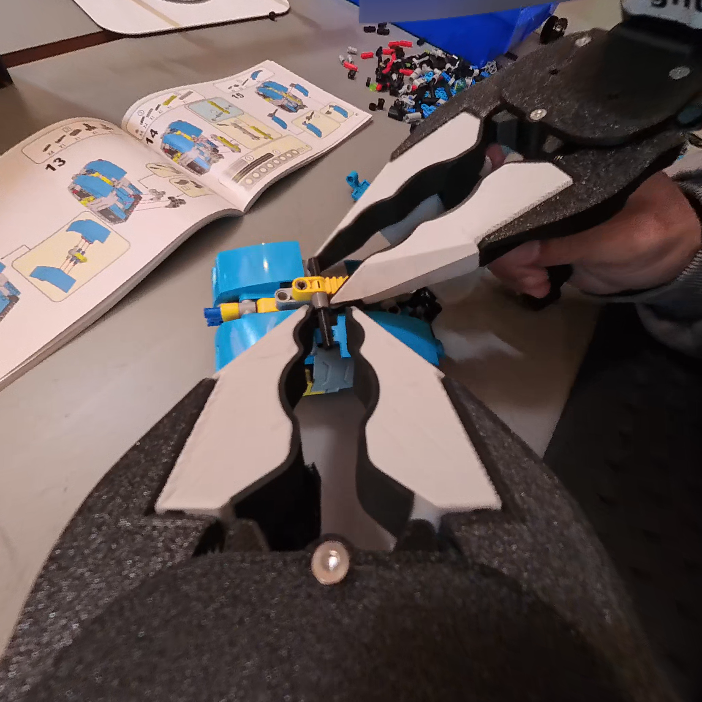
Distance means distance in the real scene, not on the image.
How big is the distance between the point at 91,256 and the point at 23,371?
0.238 ft

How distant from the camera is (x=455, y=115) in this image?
160 millimetres

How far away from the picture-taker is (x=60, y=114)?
251 mm

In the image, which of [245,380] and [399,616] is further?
[245,380]

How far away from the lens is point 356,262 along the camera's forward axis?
176 mm

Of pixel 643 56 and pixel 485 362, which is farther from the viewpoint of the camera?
pixel 485 362

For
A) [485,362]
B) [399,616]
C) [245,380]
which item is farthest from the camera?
[485,362]

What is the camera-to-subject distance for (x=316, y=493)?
0.572 ft

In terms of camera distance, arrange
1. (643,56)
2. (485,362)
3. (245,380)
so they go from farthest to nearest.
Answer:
(485,362) > (643,56) > (245,380)

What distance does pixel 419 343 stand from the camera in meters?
0.164

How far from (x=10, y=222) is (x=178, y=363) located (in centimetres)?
13.6

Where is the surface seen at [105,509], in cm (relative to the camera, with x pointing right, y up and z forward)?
(-4.5, -2.9, 6.1)

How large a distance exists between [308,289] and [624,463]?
0.197m

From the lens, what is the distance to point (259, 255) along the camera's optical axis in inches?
6.37

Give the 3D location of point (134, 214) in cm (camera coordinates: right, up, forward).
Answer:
(-13.7, 8.6, 20.5)

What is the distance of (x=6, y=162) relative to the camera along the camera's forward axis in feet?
0.667

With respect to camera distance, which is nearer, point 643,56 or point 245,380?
point 245,380

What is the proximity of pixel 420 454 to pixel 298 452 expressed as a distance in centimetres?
2.7

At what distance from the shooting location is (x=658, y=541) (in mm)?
181

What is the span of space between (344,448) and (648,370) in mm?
205

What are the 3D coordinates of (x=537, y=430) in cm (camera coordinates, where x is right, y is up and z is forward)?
(11.4, -4.9, 21.8)

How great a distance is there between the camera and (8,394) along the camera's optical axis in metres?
0.162

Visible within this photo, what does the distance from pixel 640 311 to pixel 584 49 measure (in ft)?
0.588
